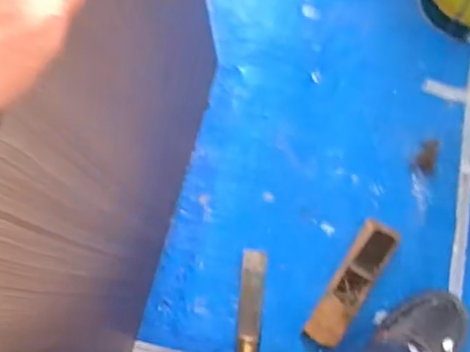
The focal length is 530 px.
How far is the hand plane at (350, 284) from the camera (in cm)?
74.3
